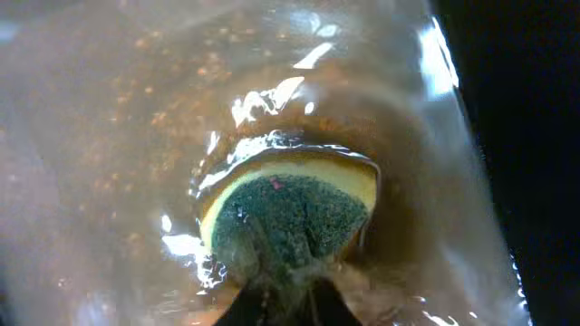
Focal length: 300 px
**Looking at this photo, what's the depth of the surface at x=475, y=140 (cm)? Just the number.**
9.3

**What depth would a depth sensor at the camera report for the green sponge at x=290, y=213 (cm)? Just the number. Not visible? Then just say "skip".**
9.3

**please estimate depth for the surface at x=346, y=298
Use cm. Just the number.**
9.7

